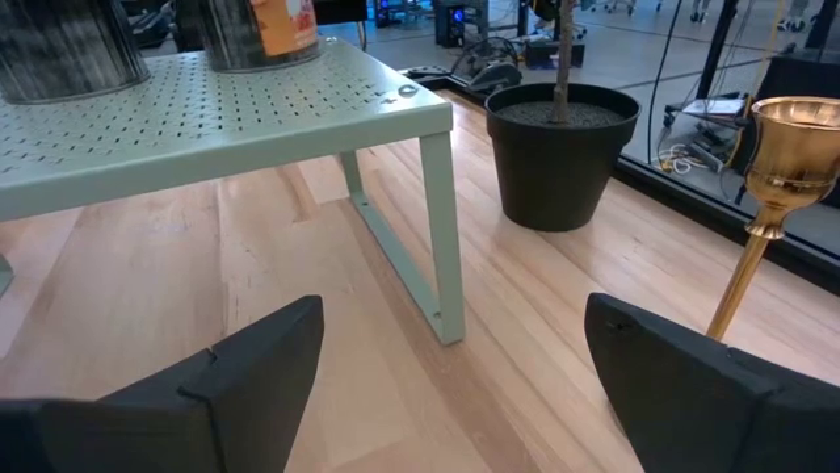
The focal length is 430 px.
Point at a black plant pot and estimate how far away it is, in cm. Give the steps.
Pixel: (555, 162)
Opposite edges: (495, 157), (617, 157)
Apparent span = 617 − 495 = 122 px
Actual span ≈ 9.2 cm
Depth = focal length × actual span ÷ apparent span = 430 × 9.2 ÷ 122 = 32.4 cm
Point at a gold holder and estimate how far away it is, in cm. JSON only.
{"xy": [794, 168], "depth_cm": 13.2}
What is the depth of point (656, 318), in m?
0.09
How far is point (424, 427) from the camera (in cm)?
22.1
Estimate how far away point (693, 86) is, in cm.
325.4
